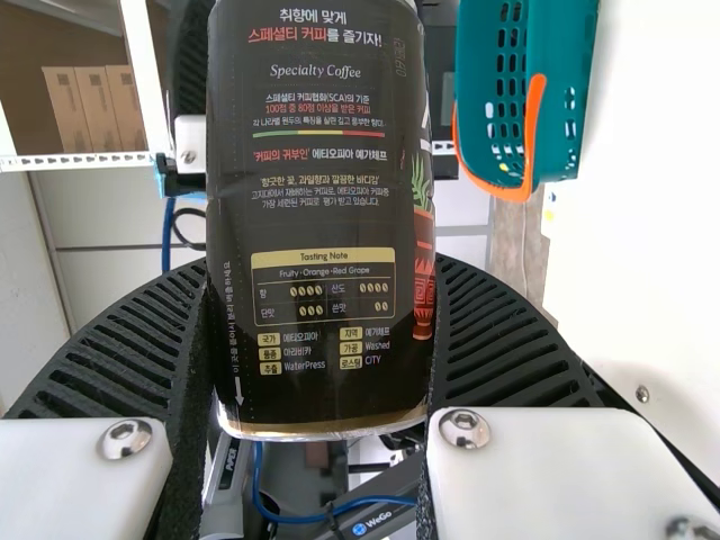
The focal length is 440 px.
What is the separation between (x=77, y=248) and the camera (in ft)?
9.508

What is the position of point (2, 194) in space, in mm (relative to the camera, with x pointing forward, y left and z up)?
(2430, 1992, 420)

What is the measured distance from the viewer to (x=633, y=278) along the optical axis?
39.4cm

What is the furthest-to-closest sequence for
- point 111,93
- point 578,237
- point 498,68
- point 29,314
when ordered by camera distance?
1. point 29,314
2. point 111,93
3. point 498,68
4. point 578,237

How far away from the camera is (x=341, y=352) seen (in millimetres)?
95

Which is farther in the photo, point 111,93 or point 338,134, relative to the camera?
point 111,93

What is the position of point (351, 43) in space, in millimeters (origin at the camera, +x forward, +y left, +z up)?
(97, 2, 50)

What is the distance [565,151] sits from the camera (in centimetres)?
46.5

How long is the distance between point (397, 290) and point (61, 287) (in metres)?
3.587

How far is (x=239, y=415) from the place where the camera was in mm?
96

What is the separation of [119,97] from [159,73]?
0.130 metres

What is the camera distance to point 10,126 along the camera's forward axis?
1.035m

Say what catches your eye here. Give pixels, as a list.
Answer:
- dark bar [395, 515]
- narrow strip [228, 464]

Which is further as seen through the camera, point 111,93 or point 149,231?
point 149,231

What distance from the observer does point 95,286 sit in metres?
3.036

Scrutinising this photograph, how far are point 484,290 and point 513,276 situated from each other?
260.2 cm

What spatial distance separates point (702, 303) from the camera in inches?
12.61

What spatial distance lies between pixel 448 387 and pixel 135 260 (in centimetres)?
328.9
